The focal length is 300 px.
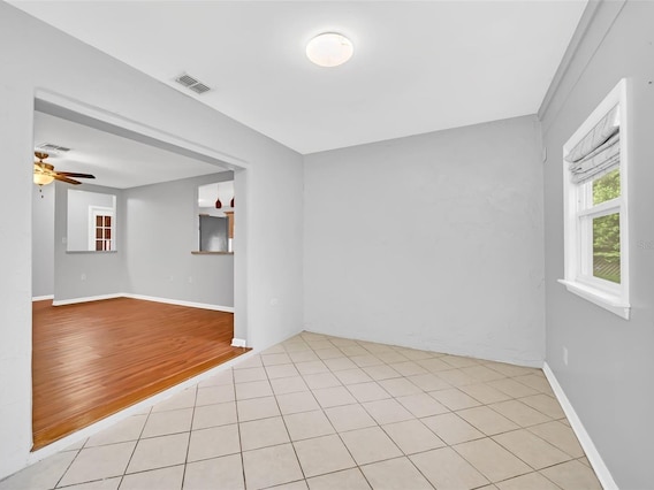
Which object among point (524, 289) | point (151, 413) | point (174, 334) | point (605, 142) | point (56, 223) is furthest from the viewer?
point (56, 223)

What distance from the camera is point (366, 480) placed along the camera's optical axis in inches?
61.5

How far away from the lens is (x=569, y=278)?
225 cm

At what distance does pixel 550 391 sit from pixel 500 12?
9.13 ft

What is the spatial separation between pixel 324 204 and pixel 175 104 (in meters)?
2.14

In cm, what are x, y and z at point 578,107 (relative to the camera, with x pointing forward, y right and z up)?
(197, 157, 86)

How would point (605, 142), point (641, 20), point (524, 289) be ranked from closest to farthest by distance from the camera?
point (641, 20)
point (605, 142)
point (524, 289)

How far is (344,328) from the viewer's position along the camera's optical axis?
3.96 metres

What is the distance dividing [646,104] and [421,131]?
7.71ft

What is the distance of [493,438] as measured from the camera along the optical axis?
1933 mm

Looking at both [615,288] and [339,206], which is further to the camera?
[339,206]

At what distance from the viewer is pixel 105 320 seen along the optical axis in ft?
14.4

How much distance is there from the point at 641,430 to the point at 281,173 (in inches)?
138

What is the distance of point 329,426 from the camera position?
202 cm

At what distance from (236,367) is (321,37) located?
2.87 meters

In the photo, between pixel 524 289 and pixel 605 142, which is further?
pixel 524 289

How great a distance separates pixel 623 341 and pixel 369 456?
1.39 m

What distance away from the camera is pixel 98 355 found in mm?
2960

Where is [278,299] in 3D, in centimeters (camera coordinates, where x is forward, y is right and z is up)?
(369, -62, -68)

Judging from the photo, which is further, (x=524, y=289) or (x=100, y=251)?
(x=100, y=251)

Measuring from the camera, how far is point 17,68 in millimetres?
1499

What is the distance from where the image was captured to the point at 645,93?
1238 millimetres

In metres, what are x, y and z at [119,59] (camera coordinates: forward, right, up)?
(1.98, -1.44, 1.29)
